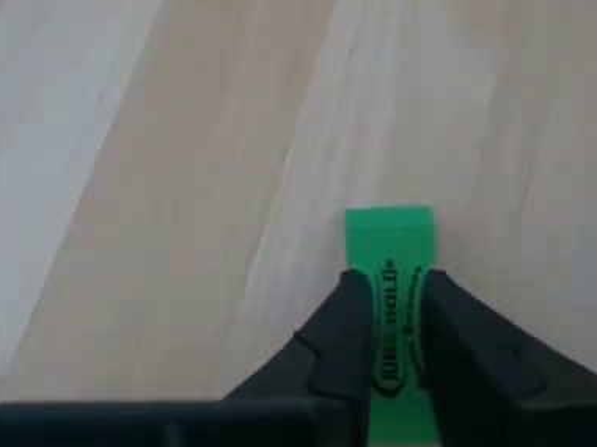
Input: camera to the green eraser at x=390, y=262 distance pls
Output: It's roughly 4.0in from the lens.
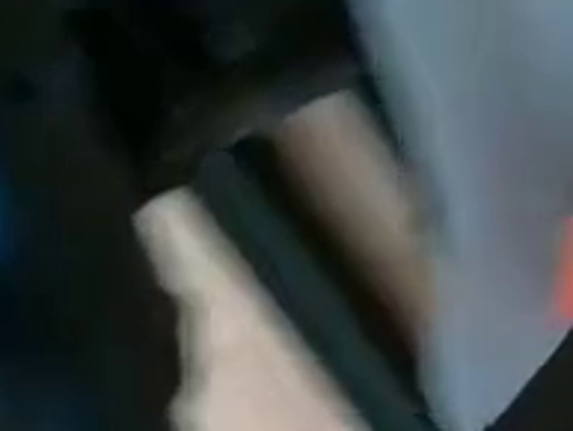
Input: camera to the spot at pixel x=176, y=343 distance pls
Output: It's roughly 4.9in from the lens.
